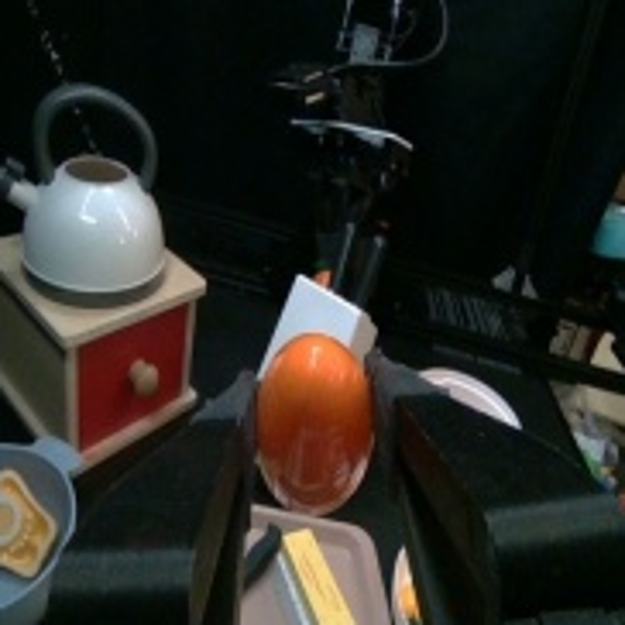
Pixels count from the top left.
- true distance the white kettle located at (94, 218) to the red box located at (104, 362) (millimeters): 96
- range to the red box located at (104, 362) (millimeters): 471
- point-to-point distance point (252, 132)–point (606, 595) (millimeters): 844
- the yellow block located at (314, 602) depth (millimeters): 414
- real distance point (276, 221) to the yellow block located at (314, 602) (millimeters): 583
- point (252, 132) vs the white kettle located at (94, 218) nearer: white kettle located at (94, 218)
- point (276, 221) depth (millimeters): 919
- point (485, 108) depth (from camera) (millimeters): 824
